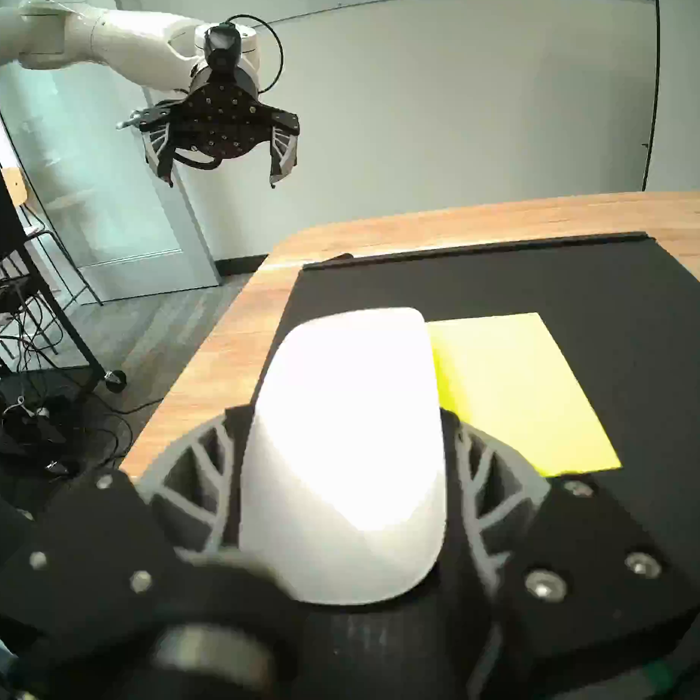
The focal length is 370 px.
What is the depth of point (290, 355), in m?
0.125
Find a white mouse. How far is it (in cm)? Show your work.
Location: (350, 446)
Edge pixels: (244, 456), (444, 456)
Apparent size = 444 - 244 = 200 px
Actual size ≈ 5.2 cm
Distance from the camera = focal length · actual size / apparent size = 370 · 5.2 / 200 = 9.6 cm
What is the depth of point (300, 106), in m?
1.670
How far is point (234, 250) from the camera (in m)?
2.199
